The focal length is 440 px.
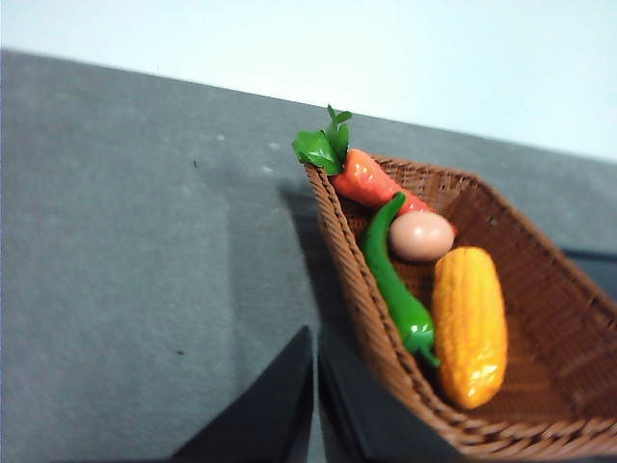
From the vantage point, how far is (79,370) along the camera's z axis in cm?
23.9

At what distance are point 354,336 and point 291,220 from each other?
0.151m

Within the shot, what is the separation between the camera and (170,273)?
32.0cm

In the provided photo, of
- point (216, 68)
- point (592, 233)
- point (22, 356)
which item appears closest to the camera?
point (22, 356)

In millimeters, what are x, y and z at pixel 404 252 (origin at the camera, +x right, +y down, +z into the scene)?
(75, 17, 372)

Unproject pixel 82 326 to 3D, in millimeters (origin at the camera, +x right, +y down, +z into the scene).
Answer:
(-139, 56, 263)

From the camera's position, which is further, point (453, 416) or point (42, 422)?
point (42, 422)

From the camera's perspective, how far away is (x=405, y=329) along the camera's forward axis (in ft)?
0.876

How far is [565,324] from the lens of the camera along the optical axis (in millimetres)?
321

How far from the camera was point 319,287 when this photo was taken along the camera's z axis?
0.350 meters

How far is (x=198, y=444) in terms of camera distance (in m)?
0.070

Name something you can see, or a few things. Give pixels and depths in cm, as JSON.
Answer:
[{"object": "green chili pepper", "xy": [389, 280], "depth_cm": 30.0}, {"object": "corn", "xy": [469, 326], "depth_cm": 26.7}, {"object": "small tan-pink egg", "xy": [421, 236], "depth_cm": 36.7}, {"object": "brown wicker basket", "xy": [549, 288], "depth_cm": 34.3}, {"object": "red-orange carrot", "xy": [371, 180], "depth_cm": 38.3}]

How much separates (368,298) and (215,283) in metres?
0.130

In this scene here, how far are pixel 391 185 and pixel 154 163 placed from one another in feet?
0.788

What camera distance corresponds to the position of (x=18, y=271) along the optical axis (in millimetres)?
286

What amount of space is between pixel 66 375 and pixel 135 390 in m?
0.037

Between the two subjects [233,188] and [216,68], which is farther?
[216,68]

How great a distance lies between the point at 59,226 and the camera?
0.332m
